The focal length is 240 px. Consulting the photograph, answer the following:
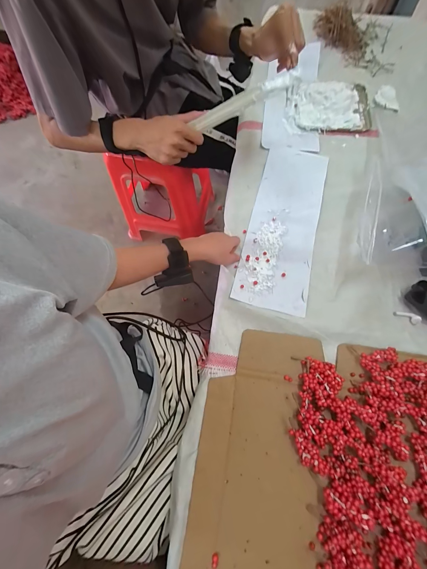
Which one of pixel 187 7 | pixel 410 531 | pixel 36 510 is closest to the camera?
pixel 36 510

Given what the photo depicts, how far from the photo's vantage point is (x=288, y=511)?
0.35 m

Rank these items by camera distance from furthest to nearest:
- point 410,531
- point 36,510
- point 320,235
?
point 320,235, point 410,531, point 36,510

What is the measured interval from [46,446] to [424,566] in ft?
1.72

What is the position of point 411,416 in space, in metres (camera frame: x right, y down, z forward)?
(0.321, 0.214, 0.386)

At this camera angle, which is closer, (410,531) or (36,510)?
(36,510)

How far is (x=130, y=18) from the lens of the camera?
0.46 m

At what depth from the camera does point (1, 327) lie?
14.1cm

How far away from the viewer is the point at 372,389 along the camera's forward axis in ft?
1.26

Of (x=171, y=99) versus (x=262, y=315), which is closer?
(x=262, y=315)

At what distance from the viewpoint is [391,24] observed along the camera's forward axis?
746 mm

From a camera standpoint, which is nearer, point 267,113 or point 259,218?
point 259,218

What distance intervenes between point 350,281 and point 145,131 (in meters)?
0.48

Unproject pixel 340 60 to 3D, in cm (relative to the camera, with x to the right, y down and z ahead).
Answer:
(38.3, -67.5, 71.8)

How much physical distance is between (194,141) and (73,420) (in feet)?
1.50

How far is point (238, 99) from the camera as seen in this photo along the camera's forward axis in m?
0.41

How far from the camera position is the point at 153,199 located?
138.0 cm

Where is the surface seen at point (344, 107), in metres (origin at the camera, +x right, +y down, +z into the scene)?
(0.348, -0.470, 0.634)

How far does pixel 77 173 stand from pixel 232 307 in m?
1.47

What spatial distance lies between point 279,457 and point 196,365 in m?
0.20

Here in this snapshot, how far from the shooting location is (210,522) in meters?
0.35

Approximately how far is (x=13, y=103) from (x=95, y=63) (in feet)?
6.30

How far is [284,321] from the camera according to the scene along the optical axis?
44.3 centimetres
